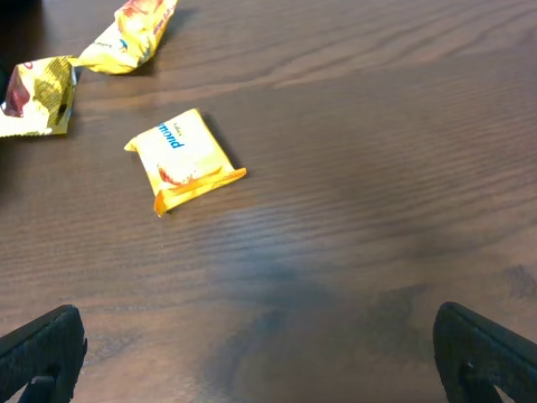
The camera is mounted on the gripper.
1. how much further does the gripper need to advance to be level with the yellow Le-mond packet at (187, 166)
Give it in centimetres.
Approx. 14.4 centimetres
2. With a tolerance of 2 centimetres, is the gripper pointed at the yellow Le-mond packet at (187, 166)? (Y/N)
N
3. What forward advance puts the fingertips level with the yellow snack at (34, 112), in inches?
Approx. 7.5 inches
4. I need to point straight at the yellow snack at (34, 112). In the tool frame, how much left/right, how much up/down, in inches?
Left 6.3 inches; up 0.8 inches
